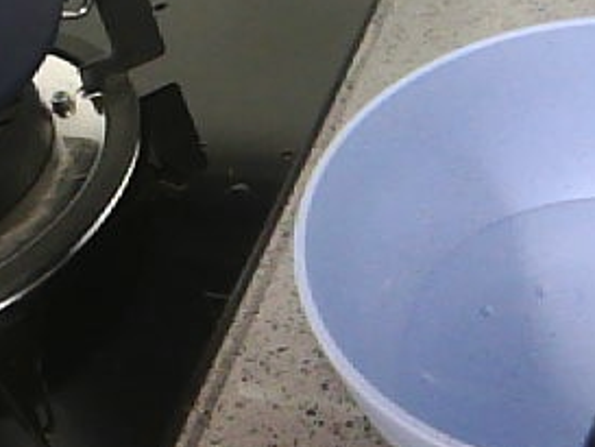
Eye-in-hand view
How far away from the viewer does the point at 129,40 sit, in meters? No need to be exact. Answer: The depth is 0.42 meters.
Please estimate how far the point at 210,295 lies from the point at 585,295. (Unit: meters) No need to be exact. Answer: It comes to 0.12 meters.
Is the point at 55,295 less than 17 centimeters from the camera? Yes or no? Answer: No.
